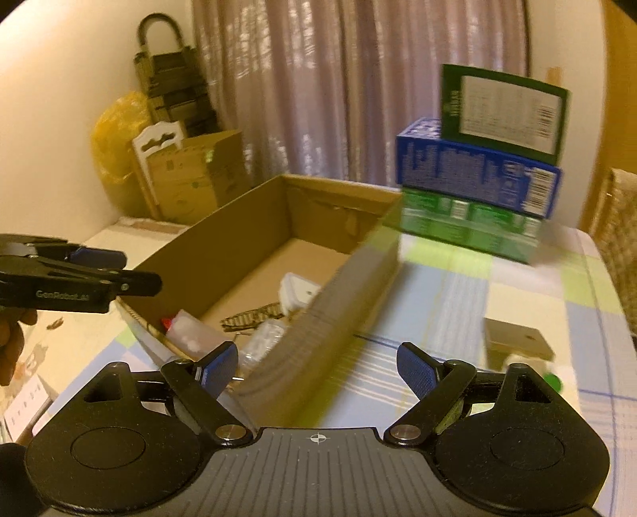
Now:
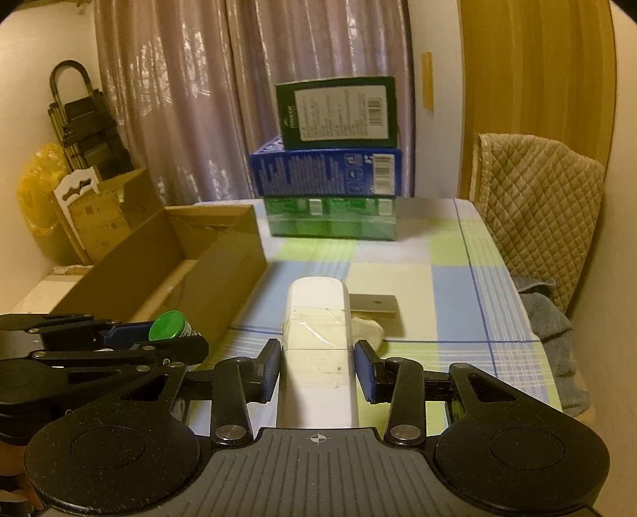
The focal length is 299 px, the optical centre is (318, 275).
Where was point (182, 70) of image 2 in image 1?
[285, 38]
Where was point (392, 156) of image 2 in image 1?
[552, 175]
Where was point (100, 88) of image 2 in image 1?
[192, 46]
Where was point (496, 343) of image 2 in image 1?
[617, 398]
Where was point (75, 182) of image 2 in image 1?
[158, 135]
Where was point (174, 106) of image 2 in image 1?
[274, 73]
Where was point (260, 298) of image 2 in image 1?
[392, 305]
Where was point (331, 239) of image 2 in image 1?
[466, 248]
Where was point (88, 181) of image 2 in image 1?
[172, 136]
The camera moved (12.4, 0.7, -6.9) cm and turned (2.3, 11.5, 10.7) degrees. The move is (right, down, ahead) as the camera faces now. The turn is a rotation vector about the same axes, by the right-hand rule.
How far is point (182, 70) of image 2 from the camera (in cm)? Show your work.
Match in image 1: (285, 38)
Lens distortion: too large to triangulate
Estimated depth ≈ 124.2 cm
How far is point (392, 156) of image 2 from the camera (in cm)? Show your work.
Match in image 1: (552, 175)
Lens distortion: too large to triangulate
Estimated depth ≈ 46.1 cm
